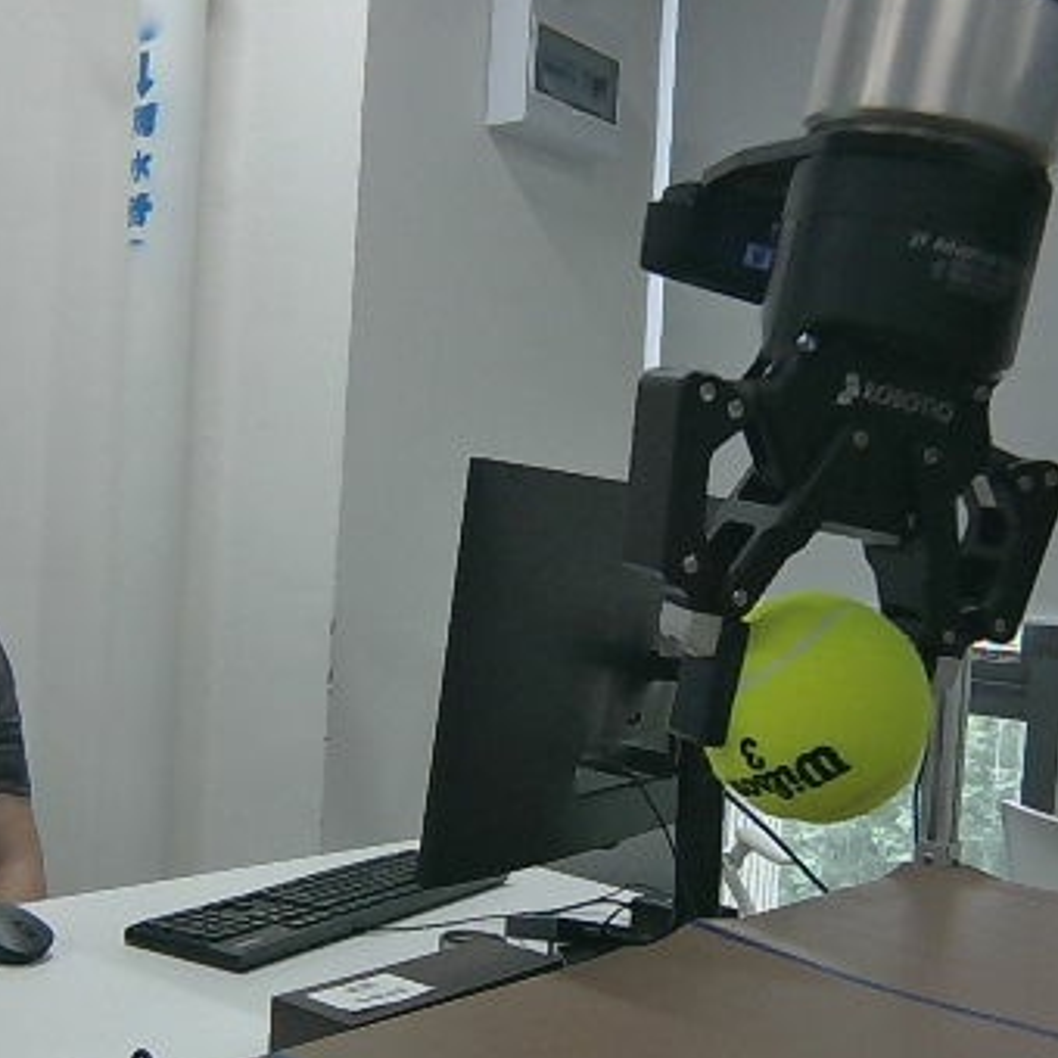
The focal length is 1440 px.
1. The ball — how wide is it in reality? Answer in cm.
5.5
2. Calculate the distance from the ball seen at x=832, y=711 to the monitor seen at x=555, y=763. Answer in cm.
79.4
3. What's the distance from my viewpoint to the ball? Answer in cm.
39.9
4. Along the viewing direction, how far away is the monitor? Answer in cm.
118.3
